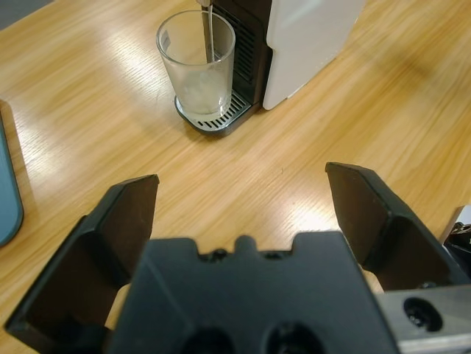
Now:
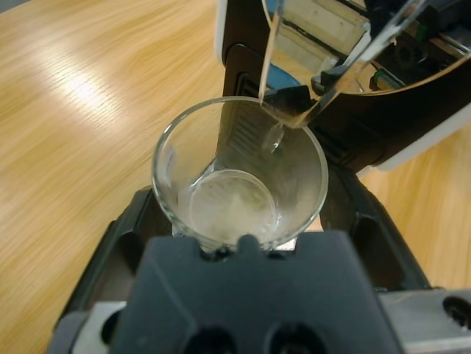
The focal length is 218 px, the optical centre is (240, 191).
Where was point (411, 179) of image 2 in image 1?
[365, 102]
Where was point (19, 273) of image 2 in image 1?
[99, 121]
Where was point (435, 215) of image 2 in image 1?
[377, 129]
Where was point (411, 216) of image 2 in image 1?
[354, 126]
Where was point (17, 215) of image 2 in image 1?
[99, 94]
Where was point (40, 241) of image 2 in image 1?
[110, 107]
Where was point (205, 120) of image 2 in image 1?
[186, 21]
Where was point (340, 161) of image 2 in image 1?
[252, 44]
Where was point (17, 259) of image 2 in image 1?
[98, 114]
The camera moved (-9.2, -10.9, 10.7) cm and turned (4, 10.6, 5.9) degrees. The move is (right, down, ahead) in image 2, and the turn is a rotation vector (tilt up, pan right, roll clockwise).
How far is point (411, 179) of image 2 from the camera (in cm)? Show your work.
Same point in image 1: (365, 102)
Lens distortion: small
With the camera's turn undone = (365, 102) rotated by (-4, -10.6, -5.9) degrees = (306, 116)
Parallax in x = 306 - 411 = -105 px
Pixels from centre = 306 - 240 = 66 px
Depth = (focal length * move right - pixels from centre * move ahead) / parallax = (218 * (-9.2) - 66 * 10.7) / (-105) = (-2005.6 - 706.2) / (-105) = -2711.8 / (-105) = 25.8 cm
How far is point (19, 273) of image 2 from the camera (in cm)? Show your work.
Same point in image 1: (99, 121)
Lens distortion: too large to triangulate
Depth by eye ~ 14.8 cm
